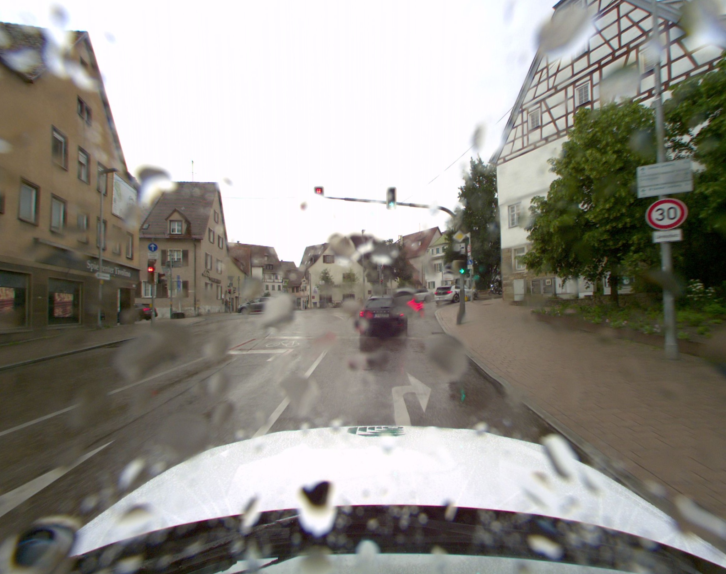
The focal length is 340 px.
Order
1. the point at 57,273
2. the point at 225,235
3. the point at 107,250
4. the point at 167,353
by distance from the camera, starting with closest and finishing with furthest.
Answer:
the point at 167,353
the point at 57,273
the point at 107,250
the point at 225,235

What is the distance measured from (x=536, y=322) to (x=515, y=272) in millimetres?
10953

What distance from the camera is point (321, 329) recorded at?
48.4ft

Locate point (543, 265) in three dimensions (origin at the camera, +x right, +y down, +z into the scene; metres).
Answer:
(7.01, -0.81, 13.18)

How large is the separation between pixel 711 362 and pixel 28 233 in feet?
68.1

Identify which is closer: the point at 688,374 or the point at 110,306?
the point at 688,374

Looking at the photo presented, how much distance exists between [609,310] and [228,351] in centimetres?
1151

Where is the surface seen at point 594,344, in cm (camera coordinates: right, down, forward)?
(586, 145, 854)

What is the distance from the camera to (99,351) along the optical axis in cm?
1033

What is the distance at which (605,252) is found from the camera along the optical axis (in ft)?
38.2

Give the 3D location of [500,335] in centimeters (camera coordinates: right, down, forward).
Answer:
(464, 160, 1142)

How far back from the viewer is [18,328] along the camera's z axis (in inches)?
517

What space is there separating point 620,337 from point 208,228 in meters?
39.6

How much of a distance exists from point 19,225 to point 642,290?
25.9 m

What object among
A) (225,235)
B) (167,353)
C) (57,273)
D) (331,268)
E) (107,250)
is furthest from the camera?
(331,268)

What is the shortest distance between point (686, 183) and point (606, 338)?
4.22 m

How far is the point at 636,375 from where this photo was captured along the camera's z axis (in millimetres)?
5603

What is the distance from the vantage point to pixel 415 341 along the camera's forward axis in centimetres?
1136

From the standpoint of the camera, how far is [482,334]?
12.0m

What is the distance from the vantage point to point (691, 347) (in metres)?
6.68

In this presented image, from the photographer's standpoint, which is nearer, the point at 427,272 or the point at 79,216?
the point at 79,216

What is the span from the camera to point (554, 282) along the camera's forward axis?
20533 mm

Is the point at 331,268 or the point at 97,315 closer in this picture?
the point at 97,315
